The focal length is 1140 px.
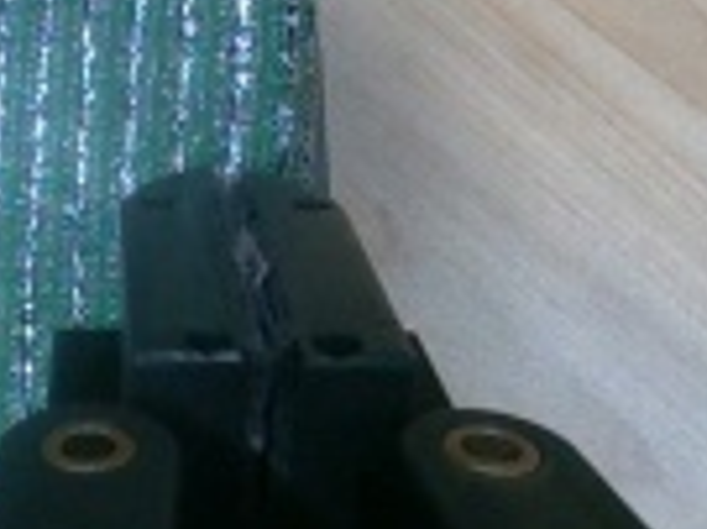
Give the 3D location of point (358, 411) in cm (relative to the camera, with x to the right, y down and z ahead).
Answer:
(0.0, 1.0, 8.1)

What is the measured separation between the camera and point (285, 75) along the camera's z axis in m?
0.114

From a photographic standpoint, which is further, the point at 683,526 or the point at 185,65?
the point at 683,526

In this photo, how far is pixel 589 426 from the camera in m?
0.182

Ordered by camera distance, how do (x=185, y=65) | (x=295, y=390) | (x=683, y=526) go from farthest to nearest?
(x=683, y=526), (x=185, y=65), (x=295, y=390)

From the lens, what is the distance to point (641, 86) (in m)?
0.193

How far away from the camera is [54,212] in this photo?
4.95 inches

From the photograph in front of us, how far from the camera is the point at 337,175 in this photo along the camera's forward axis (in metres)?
0.177

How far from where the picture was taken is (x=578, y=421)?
0.182m

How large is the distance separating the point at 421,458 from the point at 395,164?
108mm

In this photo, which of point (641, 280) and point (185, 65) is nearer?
point (185, 65)

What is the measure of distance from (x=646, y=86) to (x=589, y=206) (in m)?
0.023

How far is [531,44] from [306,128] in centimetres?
8.3

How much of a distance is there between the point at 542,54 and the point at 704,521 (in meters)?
0.075

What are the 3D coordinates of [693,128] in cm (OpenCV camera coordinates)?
(5.2, -2.2, 19.4)

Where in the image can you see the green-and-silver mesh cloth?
(13, 196)

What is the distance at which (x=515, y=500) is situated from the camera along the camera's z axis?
0.238 ft

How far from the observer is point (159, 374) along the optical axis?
0.080 metres
